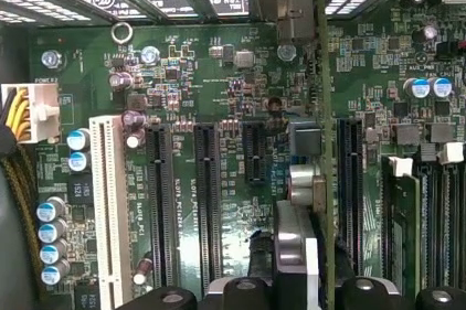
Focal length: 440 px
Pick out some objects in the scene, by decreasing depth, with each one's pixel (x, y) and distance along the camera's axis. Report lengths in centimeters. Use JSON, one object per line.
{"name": "black expansion slot", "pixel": [162, 216], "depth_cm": 18.7}
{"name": "black expansion slot", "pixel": [205, 136], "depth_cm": 18.5}
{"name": "black expansion slot", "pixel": [253, 132], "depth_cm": 18.3}
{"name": "black expansion slot", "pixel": [349, 131], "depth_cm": 18.2}
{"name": "silver coin cell battery", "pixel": [51, 254], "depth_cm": 18.0}
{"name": "silver coin cell battery", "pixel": [52, 275], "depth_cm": 18.0}
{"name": "silver coin cell battery", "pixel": [53, 207], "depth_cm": 18.0}
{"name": "blue silver capacitor", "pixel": [78, 161], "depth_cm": 17.9}
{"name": "silver coin cell battery", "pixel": [48, 233], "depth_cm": 17.9}
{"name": "white power connector", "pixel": [42, 98], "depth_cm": 17.0}

